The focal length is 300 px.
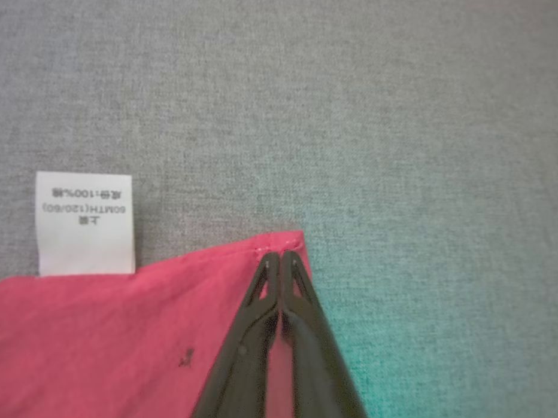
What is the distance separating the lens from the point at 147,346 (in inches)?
4.07

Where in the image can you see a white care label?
(85, 222)

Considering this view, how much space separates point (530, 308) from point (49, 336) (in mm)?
198

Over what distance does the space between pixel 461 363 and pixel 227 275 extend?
10.5 centimetres

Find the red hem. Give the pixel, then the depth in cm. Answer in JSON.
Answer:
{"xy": [71, 341], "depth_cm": 9.9}

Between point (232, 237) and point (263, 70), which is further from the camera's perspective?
point (263, 70)

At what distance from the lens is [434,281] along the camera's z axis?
129mm

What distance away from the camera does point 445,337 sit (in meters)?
0.125

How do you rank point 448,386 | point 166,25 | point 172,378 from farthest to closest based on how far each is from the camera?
point 166,25
point 448,386
point 172,378

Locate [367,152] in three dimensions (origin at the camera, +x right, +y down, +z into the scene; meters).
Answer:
(0.041, -0.026, 0.139)

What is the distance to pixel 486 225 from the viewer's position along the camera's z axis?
0.141 metres

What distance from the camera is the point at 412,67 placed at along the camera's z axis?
160 millimetres

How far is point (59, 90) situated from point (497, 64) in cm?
23.1

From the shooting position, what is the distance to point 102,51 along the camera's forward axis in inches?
5.23

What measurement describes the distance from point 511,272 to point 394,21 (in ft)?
0.485

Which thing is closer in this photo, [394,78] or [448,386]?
[448,386]

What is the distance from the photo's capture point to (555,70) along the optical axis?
0.184 metres

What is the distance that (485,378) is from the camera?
12.4 cm

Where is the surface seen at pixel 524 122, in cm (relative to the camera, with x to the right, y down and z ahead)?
(13.6, -4.8, 16.3)
